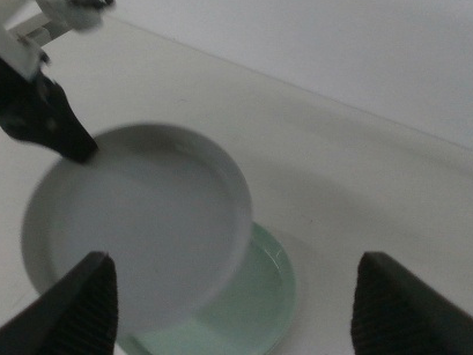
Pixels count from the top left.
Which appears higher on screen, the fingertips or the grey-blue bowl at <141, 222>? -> the grey-blue bowl at <141, 222>
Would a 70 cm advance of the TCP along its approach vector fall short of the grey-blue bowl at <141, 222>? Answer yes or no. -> no
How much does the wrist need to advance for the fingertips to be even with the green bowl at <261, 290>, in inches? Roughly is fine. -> around 13 in
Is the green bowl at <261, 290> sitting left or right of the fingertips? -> right
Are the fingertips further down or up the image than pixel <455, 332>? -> up
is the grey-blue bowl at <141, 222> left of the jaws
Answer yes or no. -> yes
